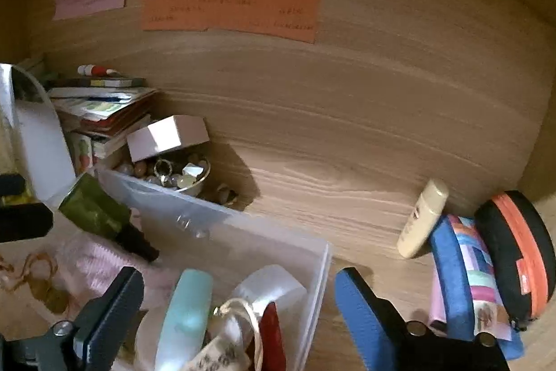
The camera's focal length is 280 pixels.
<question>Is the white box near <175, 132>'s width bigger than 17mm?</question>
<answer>Yes.</answer>
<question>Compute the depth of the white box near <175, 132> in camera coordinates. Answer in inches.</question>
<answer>It's roughly 11.0in from the lens.</answer>
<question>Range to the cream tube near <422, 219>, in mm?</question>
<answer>It's 264mm away.</answer>
